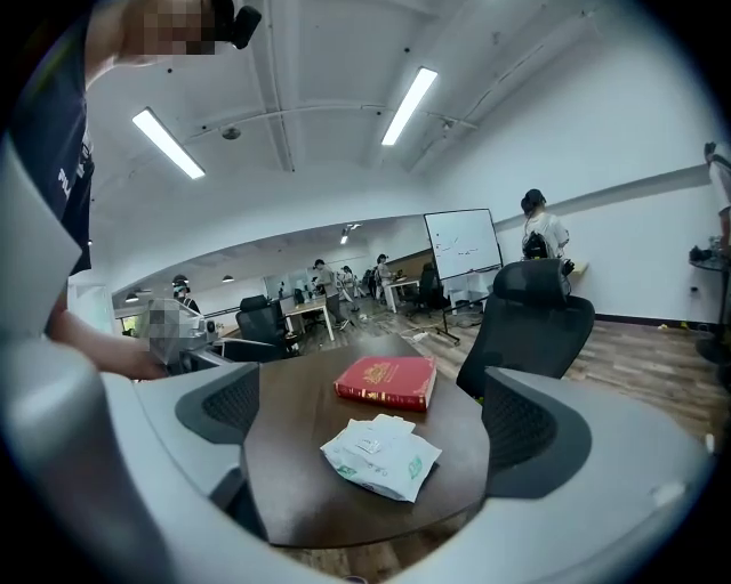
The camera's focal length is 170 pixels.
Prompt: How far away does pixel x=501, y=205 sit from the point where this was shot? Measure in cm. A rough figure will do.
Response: Approximately 213 cm

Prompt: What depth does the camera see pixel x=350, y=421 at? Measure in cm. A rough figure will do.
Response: Approximately 34 cm

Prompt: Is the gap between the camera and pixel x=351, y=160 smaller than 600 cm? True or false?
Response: True

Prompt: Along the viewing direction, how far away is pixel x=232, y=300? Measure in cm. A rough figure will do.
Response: Approximately 414 cm

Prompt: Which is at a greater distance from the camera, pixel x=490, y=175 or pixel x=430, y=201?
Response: Pixel x=430, y=201

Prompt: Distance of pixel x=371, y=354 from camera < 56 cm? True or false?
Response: False

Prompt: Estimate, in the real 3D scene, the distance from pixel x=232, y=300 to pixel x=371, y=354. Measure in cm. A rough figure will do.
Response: Approximately 506 cm

